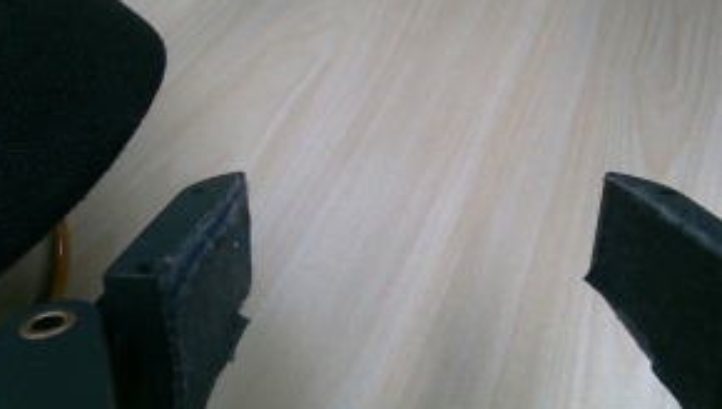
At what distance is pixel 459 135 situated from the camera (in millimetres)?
233

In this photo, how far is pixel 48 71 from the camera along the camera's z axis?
106 mm

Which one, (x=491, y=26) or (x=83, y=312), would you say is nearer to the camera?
(x=83, y=312)

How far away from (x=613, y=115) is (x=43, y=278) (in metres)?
0.24

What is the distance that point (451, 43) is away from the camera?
10.65 inches

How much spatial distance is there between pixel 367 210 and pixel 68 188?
127mm

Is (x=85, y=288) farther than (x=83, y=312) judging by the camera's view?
Yes

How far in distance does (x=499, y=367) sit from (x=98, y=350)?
139mm

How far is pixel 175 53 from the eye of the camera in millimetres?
279

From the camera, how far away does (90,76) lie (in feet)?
0.36

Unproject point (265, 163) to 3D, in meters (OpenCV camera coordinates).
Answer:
(-0.041, -0.018, 0.231)

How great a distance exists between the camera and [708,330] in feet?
0.25

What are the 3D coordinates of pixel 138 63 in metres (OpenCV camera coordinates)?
(-0.050, -0.032, 0.121)

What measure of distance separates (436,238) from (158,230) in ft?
0.45

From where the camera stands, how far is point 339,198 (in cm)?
21.8

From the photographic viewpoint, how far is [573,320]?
0.597 ft

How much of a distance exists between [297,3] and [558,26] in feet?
0.47

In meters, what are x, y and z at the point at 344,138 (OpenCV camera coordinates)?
(-0.007, -0.029, 0.237)

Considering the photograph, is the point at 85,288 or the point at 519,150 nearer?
the point at 85,288

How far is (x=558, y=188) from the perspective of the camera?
214mm

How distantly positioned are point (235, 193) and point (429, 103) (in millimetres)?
165

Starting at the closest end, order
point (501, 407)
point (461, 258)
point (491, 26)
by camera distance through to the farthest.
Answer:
point (501, 407) → point (461, 258) → point (491, 26)

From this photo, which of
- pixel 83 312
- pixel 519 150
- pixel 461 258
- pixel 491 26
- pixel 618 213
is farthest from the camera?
pixel 491 26
